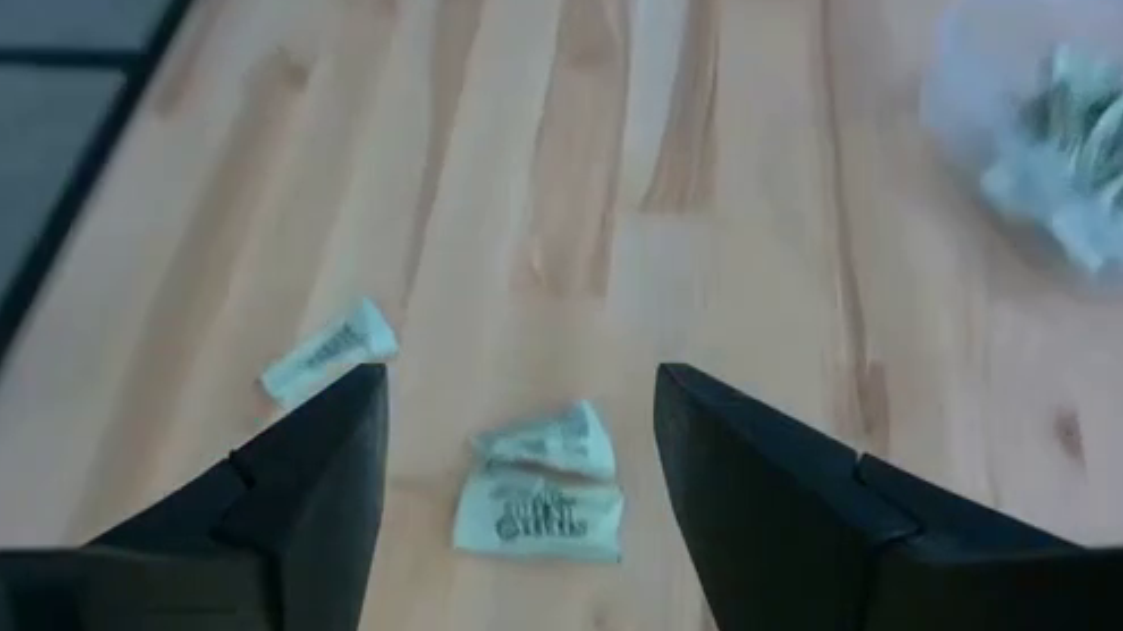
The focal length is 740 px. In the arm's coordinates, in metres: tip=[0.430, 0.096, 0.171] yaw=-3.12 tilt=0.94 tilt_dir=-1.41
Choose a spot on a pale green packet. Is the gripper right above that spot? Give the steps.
Pale green packet: pixel (529, 518)
Where the gripper would land: (592, 601)
Gap right in the image ≈ -0.020 m
Gap up in the image ≈ 0.028 m
Image right, in the arm's axes = (cos(yaw), sin(yaw)) = (cos(-3.12), sin(-3.12)) = (-1.000, -0.022)
Image up, in the arm's axes = (-sin(yaw), cos(yaw)) = (0.022, -1.000)
Move = gap right * image right + gap up * image up = -0.020 * (-1.000, -0.022) + 0.028 * (0.022, -1.000) = (0.021, -0.028) m
Target = tip + move = (0.430, 0.096) + (0.021, -0.028) = (0.451, 0.068) m
Distance to move = sqrt(0.021^2 + (-0.028)^2) = 0.035 m
Lined up (within 0.02 m)? 0.035 >= 0.02, so no
